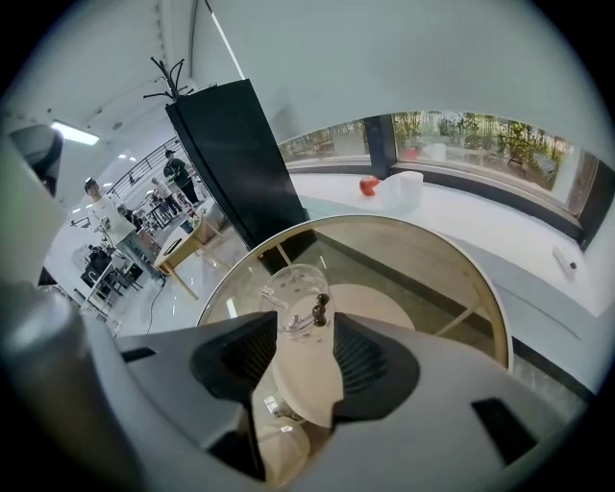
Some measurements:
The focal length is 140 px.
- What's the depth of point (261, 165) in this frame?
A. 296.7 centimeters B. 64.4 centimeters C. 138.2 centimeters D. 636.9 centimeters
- B
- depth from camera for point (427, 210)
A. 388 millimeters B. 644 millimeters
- A
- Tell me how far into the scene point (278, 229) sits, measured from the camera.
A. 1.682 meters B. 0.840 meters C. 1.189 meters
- B
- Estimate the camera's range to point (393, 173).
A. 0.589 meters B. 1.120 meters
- A
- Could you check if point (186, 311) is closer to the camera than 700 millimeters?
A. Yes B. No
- B
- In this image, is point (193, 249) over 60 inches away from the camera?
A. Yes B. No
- B
